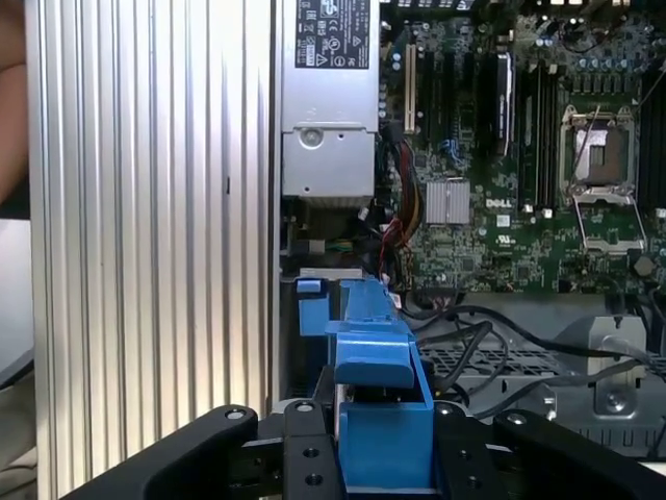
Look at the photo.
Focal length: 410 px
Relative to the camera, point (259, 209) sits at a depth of 44.4 centimetres.
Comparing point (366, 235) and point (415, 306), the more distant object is point (415, 306).
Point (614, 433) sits 34.8 centimetres from the camera.
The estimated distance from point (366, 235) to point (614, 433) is 27.2 centimetres.
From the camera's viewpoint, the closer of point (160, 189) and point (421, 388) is point (421, 388).
